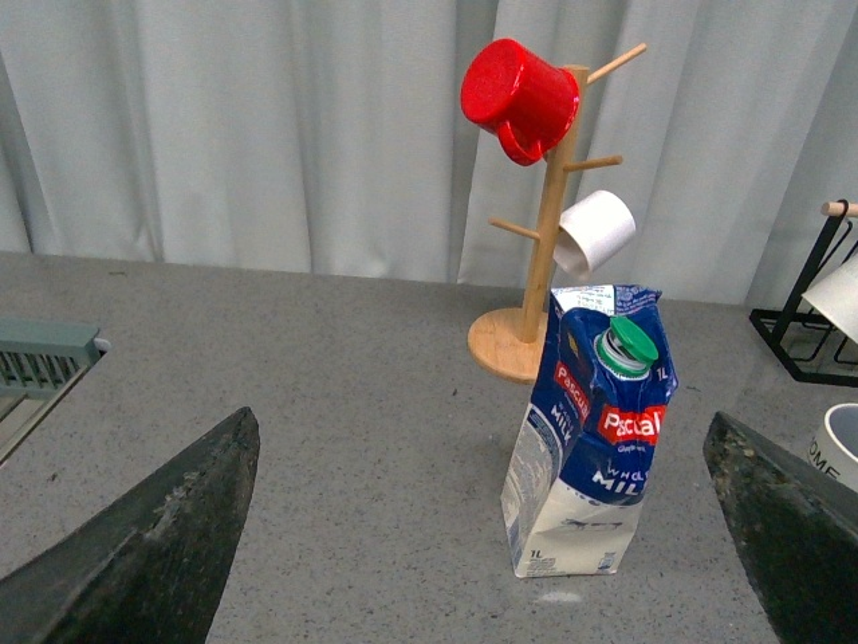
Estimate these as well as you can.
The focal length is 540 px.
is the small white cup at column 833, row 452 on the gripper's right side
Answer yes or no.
Yes.

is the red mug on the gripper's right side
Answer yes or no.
Yes.

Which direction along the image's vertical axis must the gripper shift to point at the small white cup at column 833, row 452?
That's a move down.

